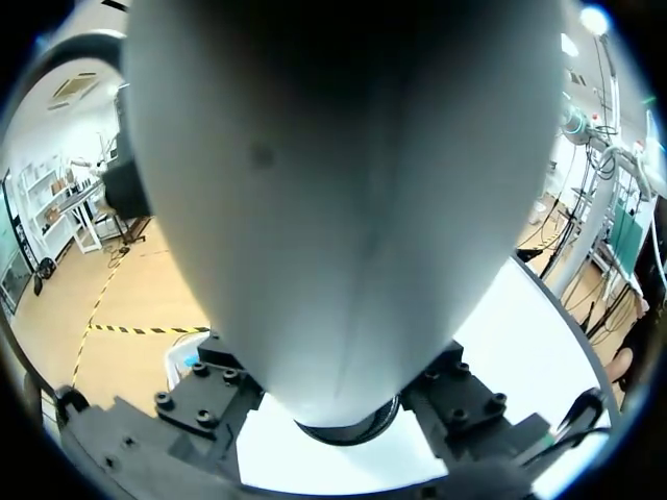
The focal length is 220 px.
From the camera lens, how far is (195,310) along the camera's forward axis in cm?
117.1

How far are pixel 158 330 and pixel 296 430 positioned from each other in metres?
1.399

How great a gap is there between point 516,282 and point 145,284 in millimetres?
2163

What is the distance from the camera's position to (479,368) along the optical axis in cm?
21.9

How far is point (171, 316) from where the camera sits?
3.642 feet

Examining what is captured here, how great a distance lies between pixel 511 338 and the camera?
0.245 m

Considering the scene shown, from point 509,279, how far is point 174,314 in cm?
166.0

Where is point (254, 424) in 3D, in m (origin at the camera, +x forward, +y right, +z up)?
(0.176, -0.089, -0.208)

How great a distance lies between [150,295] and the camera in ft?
4.002

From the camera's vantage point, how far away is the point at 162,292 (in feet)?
4.135

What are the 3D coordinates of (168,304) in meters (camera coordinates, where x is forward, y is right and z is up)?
(1.178, -1.143, -0.432)

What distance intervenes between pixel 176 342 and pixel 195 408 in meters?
1.387

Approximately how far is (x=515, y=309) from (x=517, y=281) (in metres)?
0.089

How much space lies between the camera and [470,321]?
0.286 metres

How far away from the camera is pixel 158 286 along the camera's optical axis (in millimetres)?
1298

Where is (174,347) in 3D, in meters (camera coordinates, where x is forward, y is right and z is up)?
(0.723, -0.715, -0.474)

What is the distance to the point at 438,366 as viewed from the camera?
66 mm
